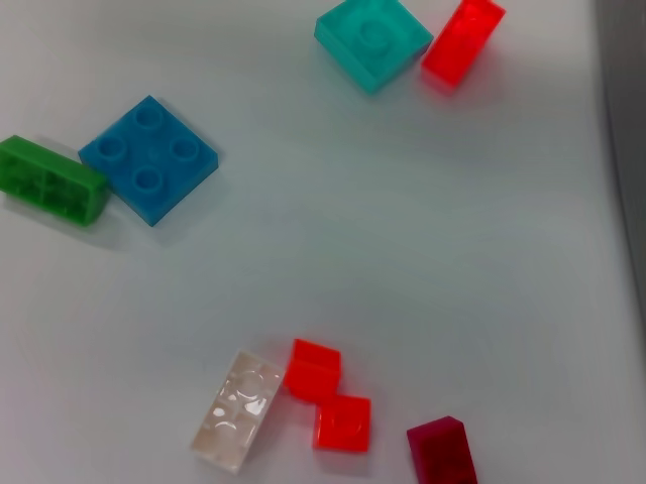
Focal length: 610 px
Operator: If the robot visits the blue block at x=153, y=160 first and then the green block at x=36, y=175, which way does it travel between them, left or right?
Robot: Left.
Operator: Scanning the photo from left to right, which object comes up first: the green block at x=36, y=175 or the red block at x=438, y=443?
Robot: The green block.
Operator: Reading the photo row by row from the bottom, which of the green block at x=36, y=175 or the red block at x=438, y=443 would you reach first?
Robot: The red block.
Operator: After turning the printed photo 360 degrees, which side of the blue block at x=153, y=160 is the red block at x=438, y=443 on, right or left?
Robot: Right.
